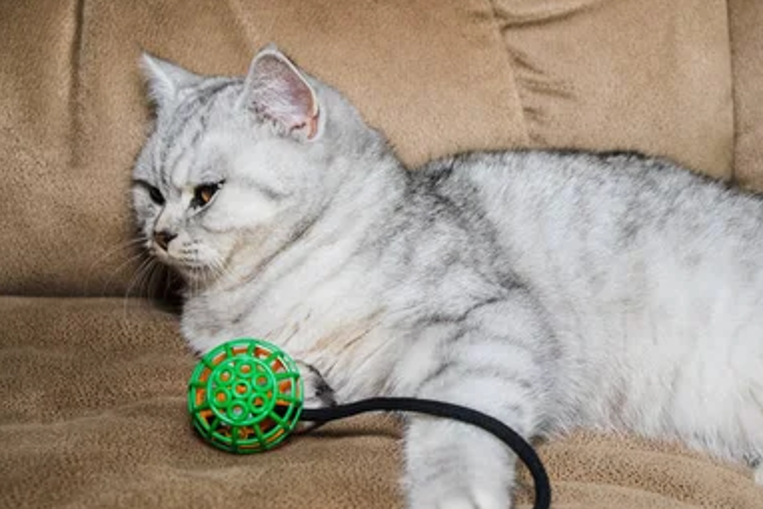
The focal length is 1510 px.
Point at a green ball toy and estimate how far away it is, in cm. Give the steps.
Location: (244, 396)
Opposite edges: (192, 428), (294, 364)
Apparent span = sqrt((294 - 192)**2 + (428 - 364)**2) = 120 px
Real span ~ 6.0 cm
Distance = focal length * real span / apparent span = 1510 * 6.0 / 120 = 75.5 cm
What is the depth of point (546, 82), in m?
0.967
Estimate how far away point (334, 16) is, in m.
0.944
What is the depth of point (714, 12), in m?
0.965
